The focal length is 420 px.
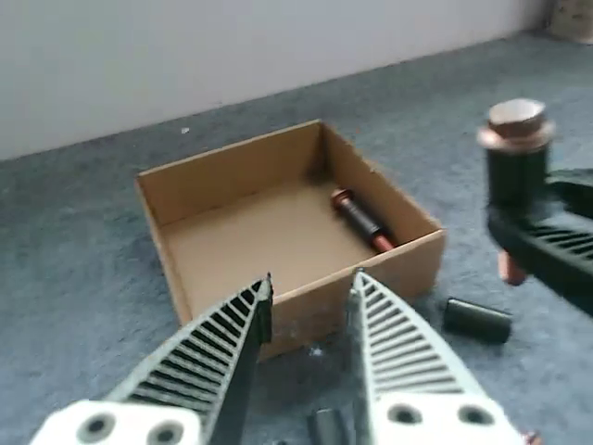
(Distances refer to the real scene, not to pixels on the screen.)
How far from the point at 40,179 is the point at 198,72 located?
0.185m

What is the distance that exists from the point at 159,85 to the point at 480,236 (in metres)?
0.335

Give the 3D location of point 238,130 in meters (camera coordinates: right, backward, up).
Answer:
(-0.059, -0.430, 0.095)

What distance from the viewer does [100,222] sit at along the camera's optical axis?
0.344 m

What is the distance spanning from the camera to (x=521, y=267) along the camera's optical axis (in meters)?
0.129

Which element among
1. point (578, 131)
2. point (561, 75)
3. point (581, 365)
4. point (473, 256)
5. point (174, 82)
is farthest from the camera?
point (561, 75)

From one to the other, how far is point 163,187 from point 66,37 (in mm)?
186

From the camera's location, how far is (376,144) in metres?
0.393

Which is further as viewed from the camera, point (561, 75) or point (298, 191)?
point (561, 75)

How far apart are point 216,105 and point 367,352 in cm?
41.6

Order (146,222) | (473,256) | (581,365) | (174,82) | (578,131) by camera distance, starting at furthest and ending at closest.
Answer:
(174,82) → (578,131) → (146,222) → (473,256) → (581,365)

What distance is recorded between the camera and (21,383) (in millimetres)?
245

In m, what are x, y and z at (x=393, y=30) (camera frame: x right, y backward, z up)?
(0.112, -0.484, 0.222)

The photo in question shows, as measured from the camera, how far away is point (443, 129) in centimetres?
40.2

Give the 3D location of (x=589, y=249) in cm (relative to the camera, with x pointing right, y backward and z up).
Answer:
(8.3, -11.9, -0.8)

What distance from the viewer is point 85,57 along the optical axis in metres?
0.388

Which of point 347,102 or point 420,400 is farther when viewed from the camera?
point 347,102

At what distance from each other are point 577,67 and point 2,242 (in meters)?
0.604

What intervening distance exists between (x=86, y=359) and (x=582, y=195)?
26.6 cm

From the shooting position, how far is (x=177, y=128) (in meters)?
0.442

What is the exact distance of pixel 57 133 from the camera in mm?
422

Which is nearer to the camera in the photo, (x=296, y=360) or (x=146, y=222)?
(x=296, y=360)

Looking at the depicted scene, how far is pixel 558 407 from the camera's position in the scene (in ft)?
0.691
